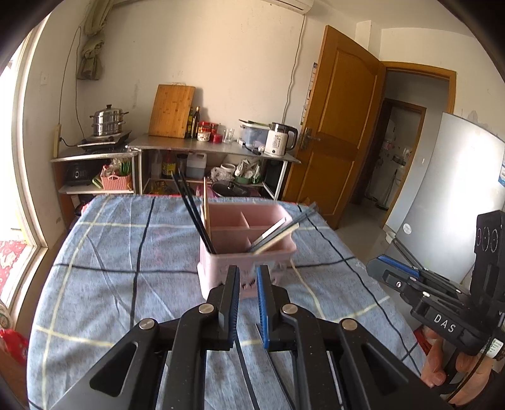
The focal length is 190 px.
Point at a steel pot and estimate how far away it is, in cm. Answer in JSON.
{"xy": [107, 120], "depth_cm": 90.7}
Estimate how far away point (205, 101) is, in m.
1.330
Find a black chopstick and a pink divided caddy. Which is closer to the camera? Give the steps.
Black chopstick: pixel (186, 195), depth ≈ 21.3 cm
Pink divided caddy: pixel (242, 225), depth ≈ 33.4 cm
Compare the depths: 21.3 < 33.4
Answer: black chopstick
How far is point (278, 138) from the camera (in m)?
1.224
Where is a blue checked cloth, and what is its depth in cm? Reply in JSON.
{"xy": [106, 244], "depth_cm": 34.4}
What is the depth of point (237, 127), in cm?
152.1
